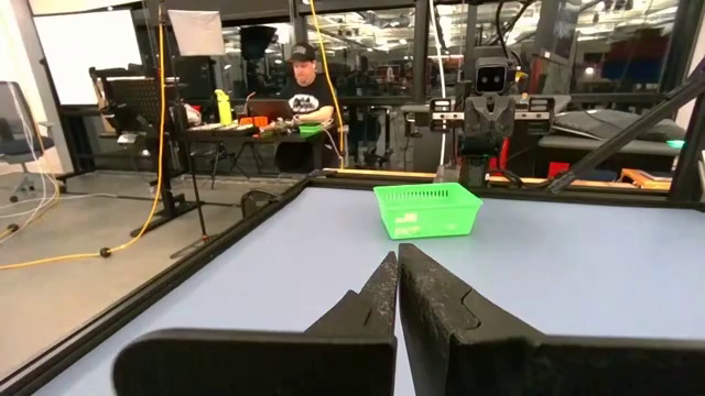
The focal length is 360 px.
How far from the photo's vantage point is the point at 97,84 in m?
2.212

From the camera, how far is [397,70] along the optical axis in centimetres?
337.6

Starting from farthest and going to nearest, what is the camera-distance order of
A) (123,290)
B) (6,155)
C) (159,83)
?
(6,155) > (159,83) > (123,290)

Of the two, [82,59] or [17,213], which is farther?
[82,59]

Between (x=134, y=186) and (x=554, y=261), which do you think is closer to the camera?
(x=554, y=261)

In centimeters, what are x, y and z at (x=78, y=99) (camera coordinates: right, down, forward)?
(-283.4, -104.3, 360.7)

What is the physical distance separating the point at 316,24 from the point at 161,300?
11.098 ft

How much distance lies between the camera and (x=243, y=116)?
8.049 ft

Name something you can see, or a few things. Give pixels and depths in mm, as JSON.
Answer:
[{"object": "tray", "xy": [427, 209], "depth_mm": 529}]

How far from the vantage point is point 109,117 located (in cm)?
224.1

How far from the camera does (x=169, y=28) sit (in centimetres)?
312.1

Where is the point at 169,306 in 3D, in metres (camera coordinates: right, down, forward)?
(-0.210, 0.118, 0.398)

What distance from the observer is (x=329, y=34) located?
11.168 feet

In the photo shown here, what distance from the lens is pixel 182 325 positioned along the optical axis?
0.366 metres

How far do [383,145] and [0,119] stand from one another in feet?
11.787

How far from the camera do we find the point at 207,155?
3799 millimetres

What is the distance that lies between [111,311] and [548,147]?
1011 mm

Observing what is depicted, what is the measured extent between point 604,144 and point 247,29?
3630 millimetres
